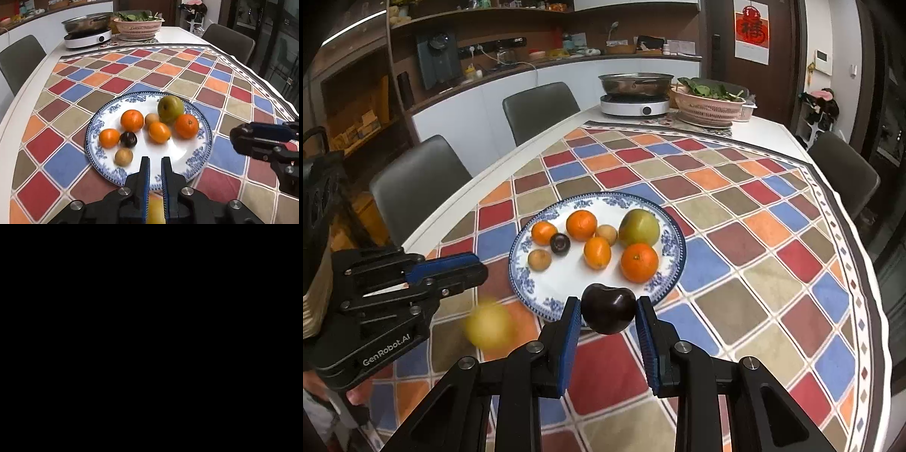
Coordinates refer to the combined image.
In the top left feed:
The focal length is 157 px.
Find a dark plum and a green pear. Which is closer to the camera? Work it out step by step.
Dark plum: pixel (128, 139), depth ≈ 23.3 cm
Green pear: pixel (170, 106), depth ≈ 26.6 cm
Compare the depths: 23.3 < 26.6
Closer: dark plum
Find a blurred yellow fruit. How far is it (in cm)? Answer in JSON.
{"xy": [156, 223], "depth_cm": 13.7}
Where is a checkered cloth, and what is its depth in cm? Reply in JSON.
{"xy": [80, 83], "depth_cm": 39.3}
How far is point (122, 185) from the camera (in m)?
0.191
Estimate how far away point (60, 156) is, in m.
0.229
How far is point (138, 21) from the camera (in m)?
0.693
